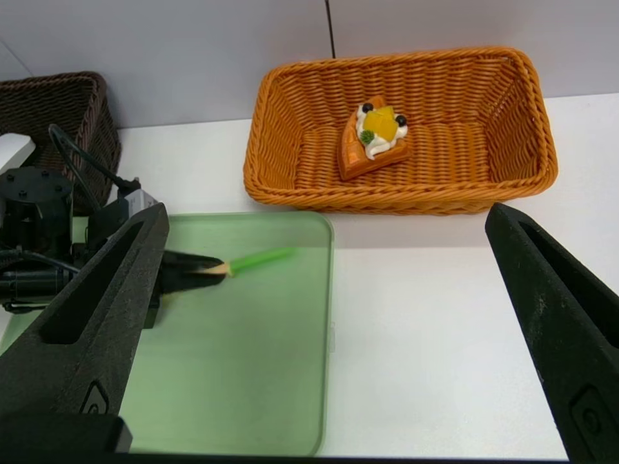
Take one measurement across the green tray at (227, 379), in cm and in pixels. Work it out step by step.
Actual span: about 19.0 cm
Opposite edges: (154, 328), (326, 337)
Span in pixels = sqrt((326 - 154)^2 + (337 - 328)^2) = 172 px
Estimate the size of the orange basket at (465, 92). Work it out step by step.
Actual span: about 29.5 cm
Opposite edges: (247, 148), (548, 124)
Span in pixels = sqrt((548 - 247)^2 + (148 - 124)^2) = 302 px
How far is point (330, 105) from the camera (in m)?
0.53
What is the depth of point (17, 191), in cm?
33.0
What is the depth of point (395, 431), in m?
0.37
